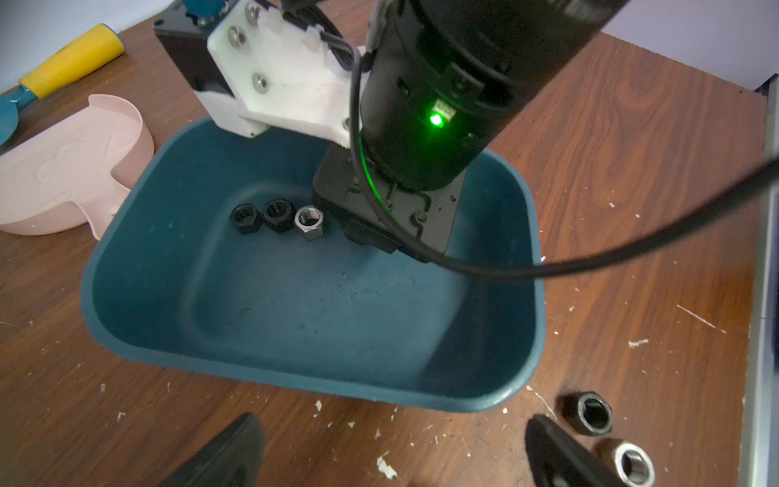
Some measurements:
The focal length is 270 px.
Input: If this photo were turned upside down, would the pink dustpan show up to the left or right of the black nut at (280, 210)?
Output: right
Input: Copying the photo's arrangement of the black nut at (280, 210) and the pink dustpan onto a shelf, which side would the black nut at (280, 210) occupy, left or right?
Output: right
